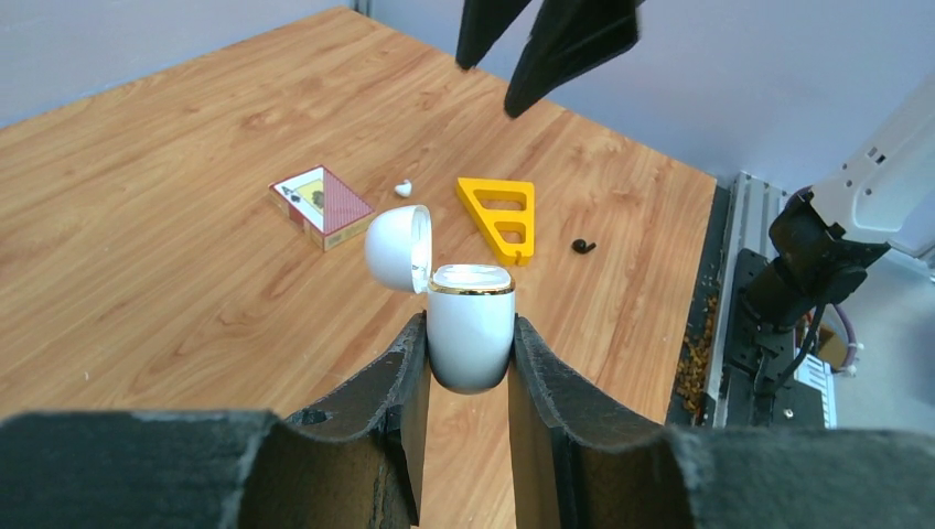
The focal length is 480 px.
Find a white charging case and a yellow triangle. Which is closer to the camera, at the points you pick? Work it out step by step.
White charging case: pixel (472, 289), depth ≈ 11.2 cm
Yellow triangle: pixel (495, 220), depth ≈ 53.0 cm
Compare the depths: 11.2 < 53.0
Answer: white charging case
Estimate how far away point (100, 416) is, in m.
0.03
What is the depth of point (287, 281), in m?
0.43
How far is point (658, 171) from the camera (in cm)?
70.8
